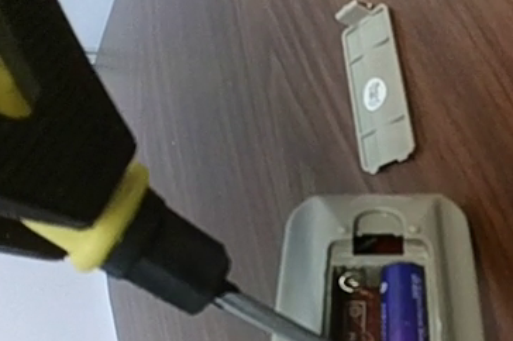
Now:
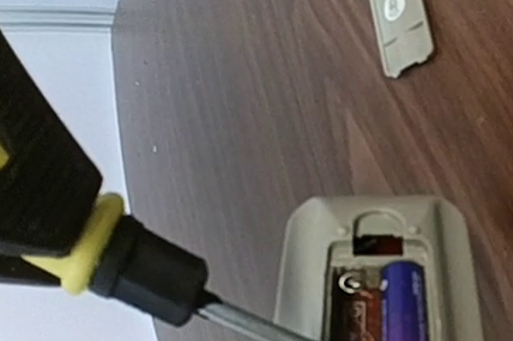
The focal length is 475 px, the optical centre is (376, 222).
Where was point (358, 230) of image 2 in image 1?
moved
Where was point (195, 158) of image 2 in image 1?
hidden
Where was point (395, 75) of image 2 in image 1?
[373, 171]
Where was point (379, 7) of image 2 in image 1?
[359, 93]
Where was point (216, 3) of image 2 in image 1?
[194, 61]
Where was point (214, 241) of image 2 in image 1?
hidden
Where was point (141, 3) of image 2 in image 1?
[122, 47]
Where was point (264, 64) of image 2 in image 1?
[239, 135]
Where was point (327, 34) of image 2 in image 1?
[304, 114]
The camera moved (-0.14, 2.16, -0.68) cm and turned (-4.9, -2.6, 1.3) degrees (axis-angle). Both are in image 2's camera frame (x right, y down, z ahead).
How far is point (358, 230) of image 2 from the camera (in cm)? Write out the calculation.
Same point in image 1: it moved, so can't triangulate
Estimated depth ~ 11.8 cm
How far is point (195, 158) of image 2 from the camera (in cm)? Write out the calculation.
Same point in image 1: hidden, so can't triangulate
Estimated depth ~ 33.2 cm
